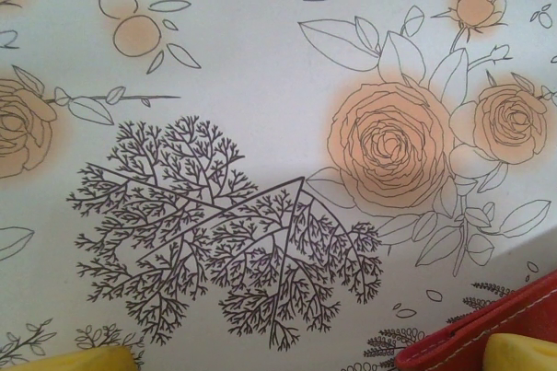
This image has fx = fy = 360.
Relative to the gripper, how far over to the left or right is the card holder near <478, 368>?
1: right by 45 millimeters 2: left by 45 millimeters
=> 1
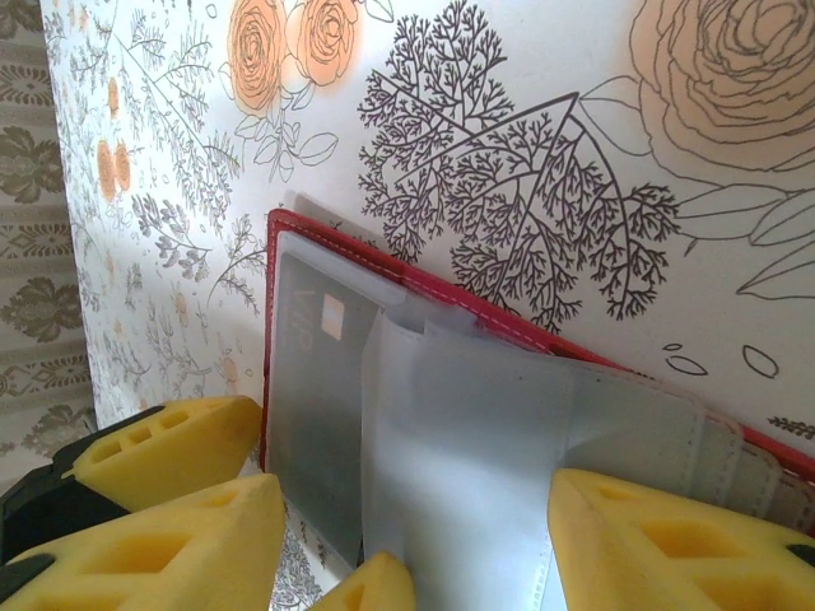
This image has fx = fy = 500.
Relative to the gripper, how far over to the left or right is the card holder near <510, 325>?
=> Right by 19 millimeters.
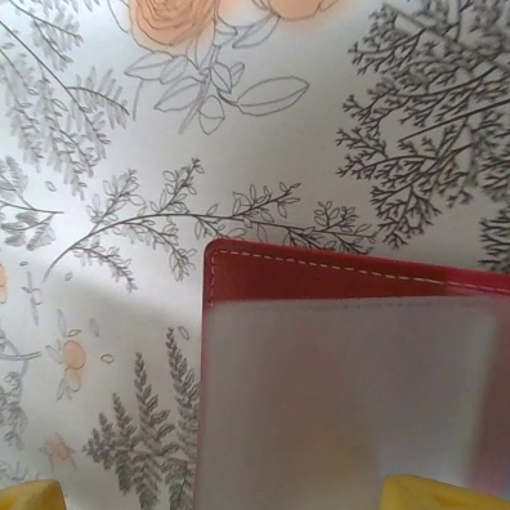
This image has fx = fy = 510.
Relative to the gripper, how far over to the left or right is the frosted sleeve near <354, 439>?
1: left by 28 millimeters 2: right by 28 millimeters
=> 2
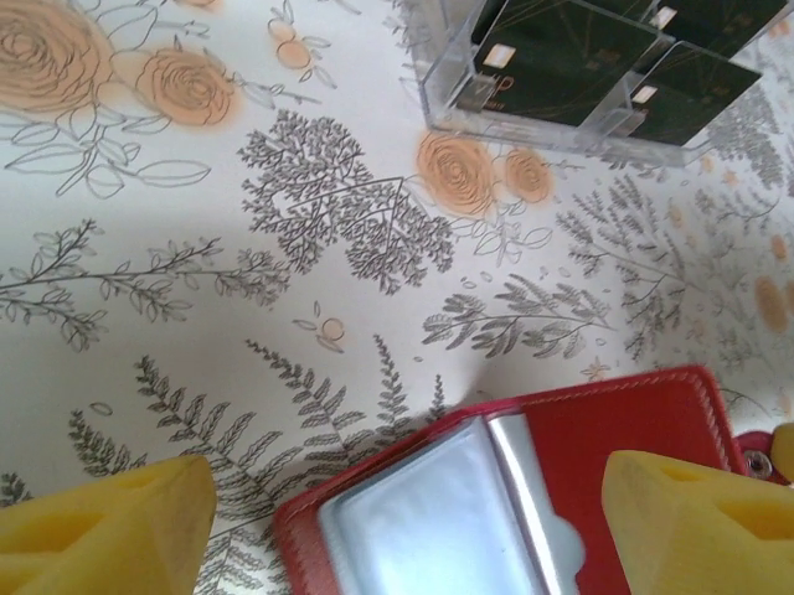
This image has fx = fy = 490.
Relative to the gripper, how far over to the left or right is the cards near <558, 50>?
1: right by 63 millimeters 2: left by 63 millimeters
=> 1
